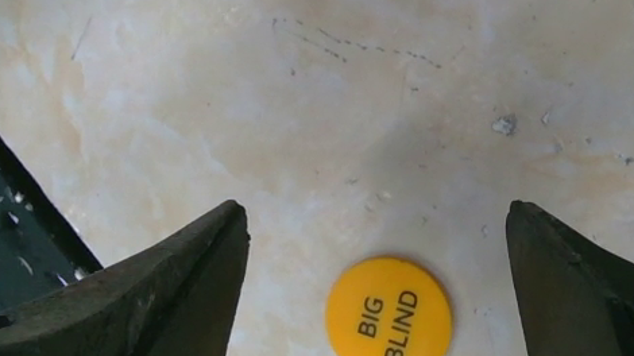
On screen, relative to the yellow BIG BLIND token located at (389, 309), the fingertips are higher.
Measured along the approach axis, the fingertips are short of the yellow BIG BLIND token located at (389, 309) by 1.0 centimetres.
